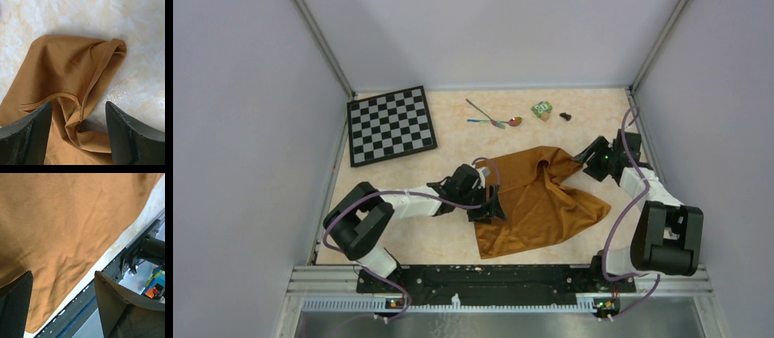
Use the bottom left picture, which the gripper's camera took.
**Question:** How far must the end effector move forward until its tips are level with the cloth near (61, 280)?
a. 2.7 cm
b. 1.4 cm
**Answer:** a.

